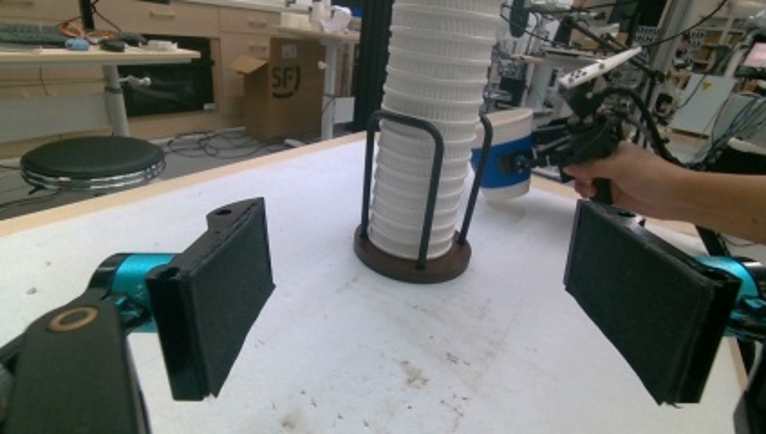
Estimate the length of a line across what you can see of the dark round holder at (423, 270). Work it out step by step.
Actual size ≈ 12.4 cm
Edge pixels: (411, 280), (431, 124)
Apparent size = sqrt((431 - 411)^2 + (280 - 124)^2) = 157 px
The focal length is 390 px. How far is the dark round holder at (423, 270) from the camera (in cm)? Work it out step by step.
Depth = focal length * actual size / apparent size = 390 * 12.4 / 157 = 30.8 cm
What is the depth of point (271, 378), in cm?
22.2
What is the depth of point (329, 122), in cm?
231.6
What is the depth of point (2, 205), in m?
1.54
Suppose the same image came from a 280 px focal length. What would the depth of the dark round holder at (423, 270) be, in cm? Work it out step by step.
Depth = focal length * actual size / apparent size = 280 * 12.4 / 157 = 22.1 cm
